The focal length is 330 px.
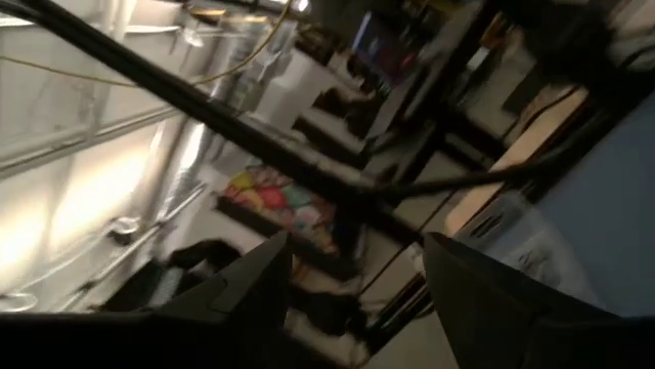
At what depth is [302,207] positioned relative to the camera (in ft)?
12.336

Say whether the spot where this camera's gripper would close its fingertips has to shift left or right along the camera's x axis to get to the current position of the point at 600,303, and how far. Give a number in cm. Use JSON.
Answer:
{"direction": "right", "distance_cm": 27.4}

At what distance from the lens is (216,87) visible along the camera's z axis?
15.116 ft

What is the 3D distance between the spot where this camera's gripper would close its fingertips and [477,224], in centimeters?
44.0

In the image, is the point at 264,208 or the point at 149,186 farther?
the point at 149,186

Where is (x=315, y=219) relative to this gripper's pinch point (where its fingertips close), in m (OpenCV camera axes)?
(-0.171, 0.360, 3.635)

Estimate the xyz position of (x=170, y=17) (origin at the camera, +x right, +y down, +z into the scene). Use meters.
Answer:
(-1.582, -1.664, 3.266)

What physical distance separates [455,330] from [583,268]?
40.5 cm

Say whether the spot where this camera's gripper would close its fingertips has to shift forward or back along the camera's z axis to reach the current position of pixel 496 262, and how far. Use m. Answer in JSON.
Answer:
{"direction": "back", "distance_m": 0.029}

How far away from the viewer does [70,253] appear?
3880mm

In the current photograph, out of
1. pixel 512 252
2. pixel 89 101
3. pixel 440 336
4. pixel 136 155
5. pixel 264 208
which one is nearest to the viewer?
pixel 512 252

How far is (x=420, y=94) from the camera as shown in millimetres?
1016

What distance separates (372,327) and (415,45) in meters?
0.921

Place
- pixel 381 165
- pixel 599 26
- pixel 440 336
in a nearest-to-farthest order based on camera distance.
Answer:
pixel 599 26
pixel 440 336
pixel 381 165

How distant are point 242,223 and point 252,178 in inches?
21.39

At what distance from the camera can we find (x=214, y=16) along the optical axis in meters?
3.753

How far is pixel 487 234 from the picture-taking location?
0.502 m

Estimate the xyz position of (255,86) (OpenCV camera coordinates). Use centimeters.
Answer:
(-119.9, -159.5, 533.5)

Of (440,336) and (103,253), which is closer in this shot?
(440,336)

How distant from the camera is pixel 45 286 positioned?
360.0 centimetres

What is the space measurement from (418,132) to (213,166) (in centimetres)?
483.5

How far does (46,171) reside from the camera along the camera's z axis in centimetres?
298.0

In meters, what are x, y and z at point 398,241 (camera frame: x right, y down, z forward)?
(0.119, 0.096, 0.580)

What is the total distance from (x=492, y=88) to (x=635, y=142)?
9.755ft

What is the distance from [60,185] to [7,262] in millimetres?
845

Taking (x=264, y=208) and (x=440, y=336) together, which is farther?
(x=264, y=208)

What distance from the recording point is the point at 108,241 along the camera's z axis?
452.6 cm
